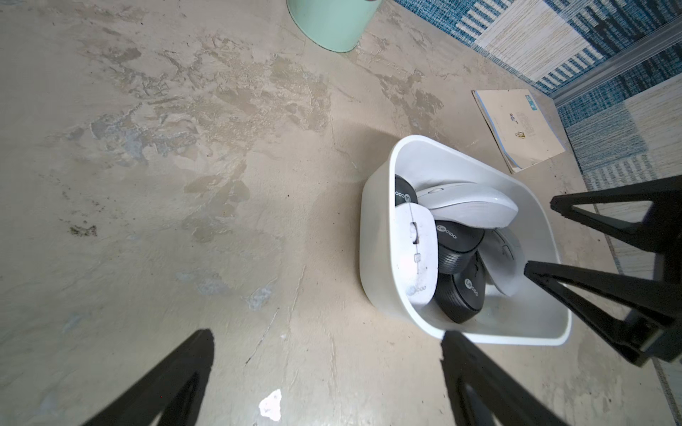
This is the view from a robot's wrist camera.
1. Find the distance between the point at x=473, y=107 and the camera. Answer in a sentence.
It's 434 mm away.
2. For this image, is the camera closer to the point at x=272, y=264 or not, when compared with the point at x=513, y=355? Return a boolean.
true
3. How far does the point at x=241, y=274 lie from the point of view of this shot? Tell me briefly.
Approximately 183 mm.
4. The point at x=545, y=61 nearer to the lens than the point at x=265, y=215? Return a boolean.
false
